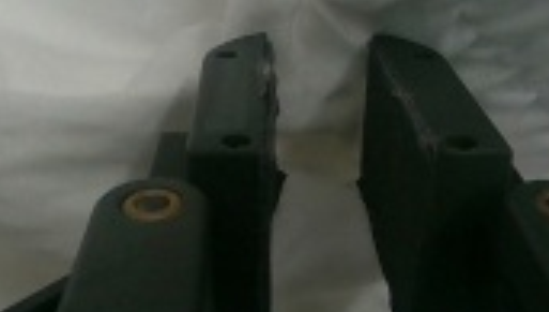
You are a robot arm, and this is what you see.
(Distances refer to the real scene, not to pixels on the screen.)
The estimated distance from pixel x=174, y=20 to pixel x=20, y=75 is 0.037 m.
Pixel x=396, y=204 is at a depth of 0.085 m.
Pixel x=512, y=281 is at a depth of 0.070 m.
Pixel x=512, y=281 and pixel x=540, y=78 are 0.041 m apart.
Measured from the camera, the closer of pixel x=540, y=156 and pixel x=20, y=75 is pixel x=540, y=156.
